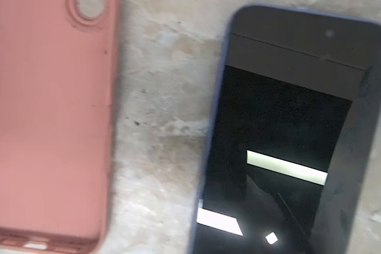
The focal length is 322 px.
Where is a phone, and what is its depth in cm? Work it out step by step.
Position in the image: (286, 154)
Opposite edges: (205, 157), (360, 186)
Apparent size = sqrt((360 - 205)**2 + (186 - 157)**2) = 158 px
Physical size ~ 7.2 cm
Depth = focal length * physical size / apparent size = 322 * 7.2 / 158 = 14.7 cm
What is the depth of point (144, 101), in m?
0.159
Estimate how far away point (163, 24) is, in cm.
15.5
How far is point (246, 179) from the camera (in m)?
0.153
